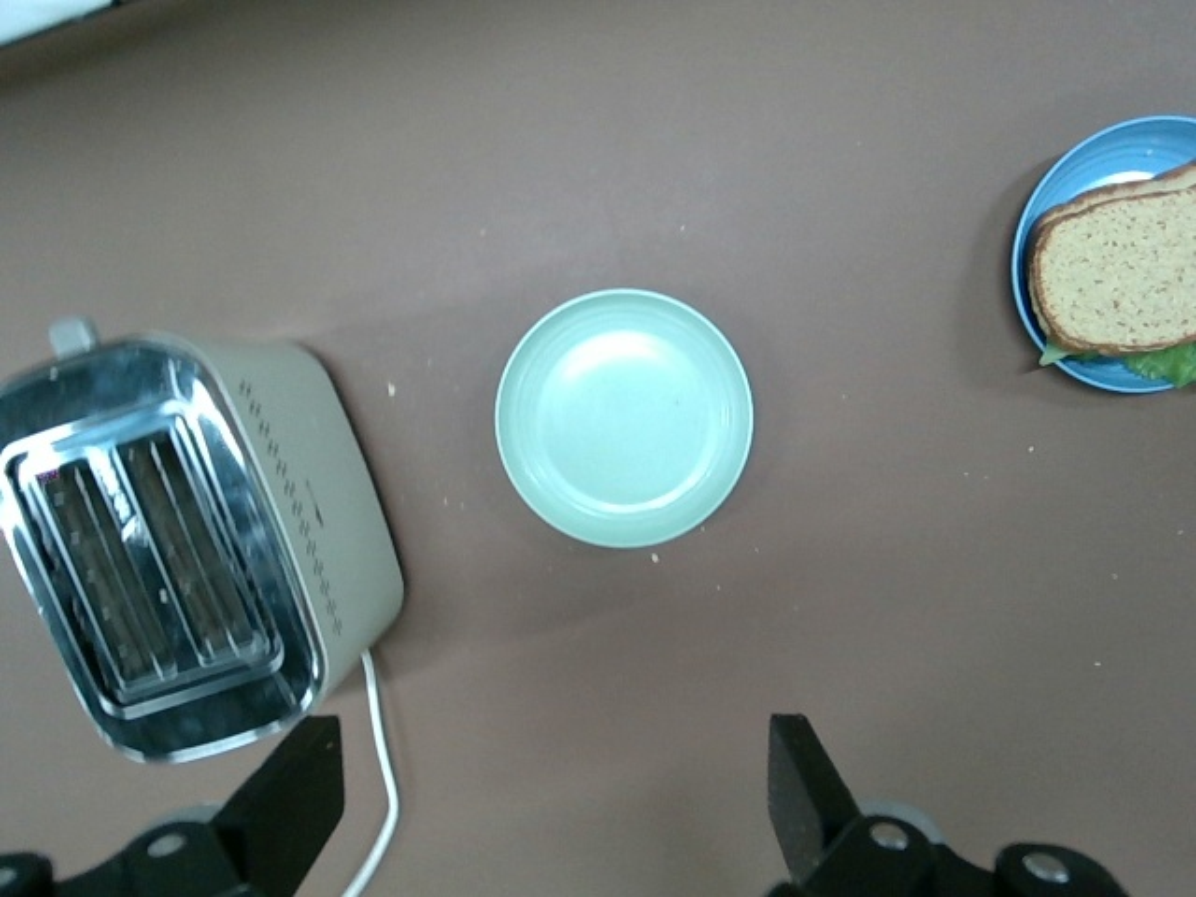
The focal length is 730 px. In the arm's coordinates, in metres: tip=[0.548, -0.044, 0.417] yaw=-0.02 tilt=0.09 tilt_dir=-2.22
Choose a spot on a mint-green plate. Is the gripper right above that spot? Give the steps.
Mint-green plate: at (625, 393)
Where the gripper would land: (618, 451)
Offset right in the image ≈ 0.006 m
Offset up in the image ≈ 0.047 m
Image right, in the arm's axes = (cos(yaw), sin(yaw)) = (cos(-0.02), sin(-0.02)) = (1.000, -0.020)
Image up, in the arm's axes = (-sin(yaw), cos(yaw)) = (0.020, 1.000)
Move = offset right * image right + offset up * image up = 0.006 * (1.000, -0.020) + 0.047 * (0.020, 1.000) = (0.007, 0.047) m
Goal = tip + move = (0.548, -0.044) + (0.007, 0.047) = (0.555, 0.003) m
Distance to move = sqrt(0.007^2 + 0.047^2) = 0.048 m
Lined up (within 0.02 m)? 0.048 >= 0.02, so no
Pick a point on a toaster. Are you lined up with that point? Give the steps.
Toaster: at (193, 522)
Where the gripper would land: (618, 451)
Offset right in the image ≈ -0.253 m
Offset up in the image ≈ -0.016 m
Image right, in the arm's axes = (cos(yaw), sin(yaw)) = (cos(-0.02), sin(-0.02)) = (1.000, -0.020)
Image up, in the arm's axes = (-sin(yaw), cos(yaw)) = (0.020, 1.000)
Move = offset right * image right + offset up * image up = -0.253 * (1.000, -0.020) + (-0.016) * (0.020, 1.000) = (-0.253, -0.011) m
Goal = tip + move = (0.548, -0.044) + (-0.253, -0.011) = (0.295, -0.055) m
Distance to move = sqrt((-0.253)^2 + (-0.011)^2) = 0.253 m
Lined up (within 0.02 m)? 0.253 >= 0.02, so no
